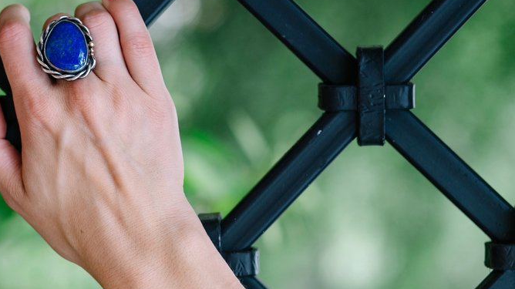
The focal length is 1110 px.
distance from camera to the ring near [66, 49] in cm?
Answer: 55.4 cm.
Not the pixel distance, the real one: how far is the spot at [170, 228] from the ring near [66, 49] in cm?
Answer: 10.4 cm.
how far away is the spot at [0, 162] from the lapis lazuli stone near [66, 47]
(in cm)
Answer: 7.6 cm.
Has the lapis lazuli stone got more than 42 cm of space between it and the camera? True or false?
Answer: True.
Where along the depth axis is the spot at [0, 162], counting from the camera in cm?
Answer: 58.8 cm.
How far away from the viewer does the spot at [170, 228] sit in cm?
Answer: 56.4 cm.
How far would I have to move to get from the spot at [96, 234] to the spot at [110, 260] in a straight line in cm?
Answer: 1.5 cm.
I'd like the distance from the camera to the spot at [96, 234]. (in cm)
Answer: 57.2 cm.
